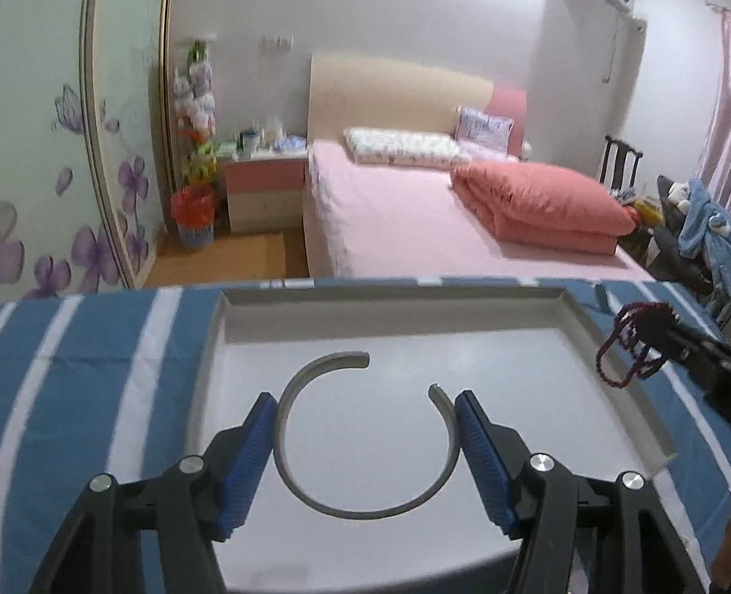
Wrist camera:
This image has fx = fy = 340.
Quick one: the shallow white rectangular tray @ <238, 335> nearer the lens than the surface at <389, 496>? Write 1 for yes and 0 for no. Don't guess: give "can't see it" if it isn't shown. 0
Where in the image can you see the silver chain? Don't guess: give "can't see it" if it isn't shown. can't see it
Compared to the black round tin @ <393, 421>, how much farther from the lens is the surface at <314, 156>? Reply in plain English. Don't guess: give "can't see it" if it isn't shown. can't see it
